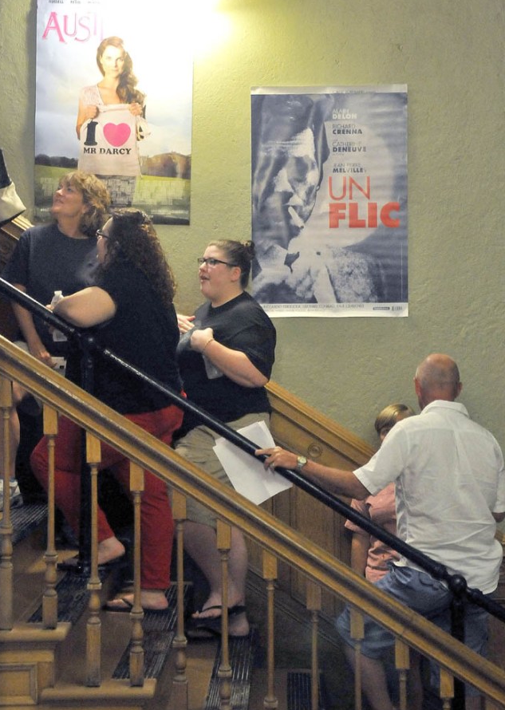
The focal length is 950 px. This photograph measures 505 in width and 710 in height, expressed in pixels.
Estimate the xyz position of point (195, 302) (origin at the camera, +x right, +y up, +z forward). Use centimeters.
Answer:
(-26, 23, 423)

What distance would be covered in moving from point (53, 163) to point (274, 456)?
6.12 ft

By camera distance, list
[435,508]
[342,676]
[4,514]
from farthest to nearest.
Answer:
[342,676] → [435,508] → [4,514]

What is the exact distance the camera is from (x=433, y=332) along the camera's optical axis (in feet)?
13.8

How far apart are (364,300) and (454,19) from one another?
1297 mm

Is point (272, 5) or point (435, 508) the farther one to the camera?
point (272, 5)

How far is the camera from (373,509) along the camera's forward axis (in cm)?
384

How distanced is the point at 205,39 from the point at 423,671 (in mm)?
2831

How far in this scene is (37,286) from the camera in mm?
3757

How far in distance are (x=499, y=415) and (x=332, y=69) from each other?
1695 millimetres

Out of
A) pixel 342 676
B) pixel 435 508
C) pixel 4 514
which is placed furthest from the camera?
pixel 342 676

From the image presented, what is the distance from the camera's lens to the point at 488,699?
2.87m

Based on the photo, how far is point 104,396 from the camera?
325cm

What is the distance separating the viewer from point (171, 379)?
3.37 metres

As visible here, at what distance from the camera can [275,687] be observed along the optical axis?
3.49 m

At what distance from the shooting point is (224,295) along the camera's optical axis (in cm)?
364

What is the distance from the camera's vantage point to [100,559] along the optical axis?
131 inches

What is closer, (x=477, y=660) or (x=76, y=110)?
(x=477, y=660)

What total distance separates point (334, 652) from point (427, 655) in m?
1.39

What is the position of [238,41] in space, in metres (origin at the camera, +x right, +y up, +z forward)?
(-0.06, 1.39, 4.19)

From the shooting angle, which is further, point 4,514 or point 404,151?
point 404,151

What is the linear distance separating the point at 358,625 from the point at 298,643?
1400 millimetres

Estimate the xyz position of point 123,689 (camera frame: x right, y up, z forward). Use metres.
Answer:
(-0.36, -0.94, 2.69)
